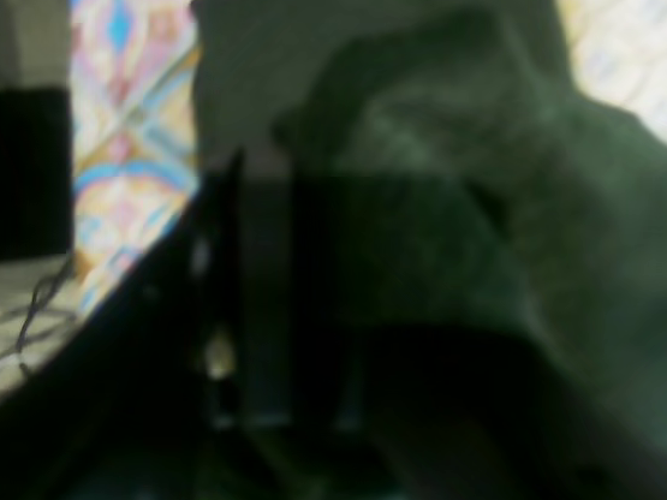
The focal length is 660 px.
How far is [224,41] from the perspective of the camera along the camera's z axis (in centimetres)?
25.9

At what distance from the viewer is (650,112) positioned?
0.232 metres

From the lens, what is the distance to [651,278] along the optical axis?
209 mm

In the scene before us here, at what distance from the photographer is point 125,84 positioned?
0.271 m

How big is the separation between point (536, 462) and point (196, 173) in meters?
0.223

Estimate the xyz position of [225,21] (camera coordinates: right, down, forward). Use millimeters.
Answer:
(-44, -92, 258)

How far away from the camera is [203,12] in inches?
10.29

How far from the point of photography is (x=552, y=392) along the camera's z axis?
72 mm

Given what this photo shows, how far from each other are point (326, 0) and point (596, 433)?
21.7cm

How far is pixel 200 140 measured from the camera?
0.867ft

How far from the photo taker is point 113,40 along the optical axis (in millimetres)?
271

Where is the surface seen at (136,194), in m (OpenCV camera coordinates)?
(-0.083, -0.024, 0.272)

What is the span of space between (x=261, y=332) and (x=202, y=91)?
188mm

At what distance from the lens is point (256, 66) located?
0.838ft

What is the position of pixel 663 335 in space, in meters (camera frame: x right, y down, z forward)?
(0.100, 0.026, 0.207)

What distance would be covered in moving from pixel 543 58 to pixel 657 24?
40 millimetres
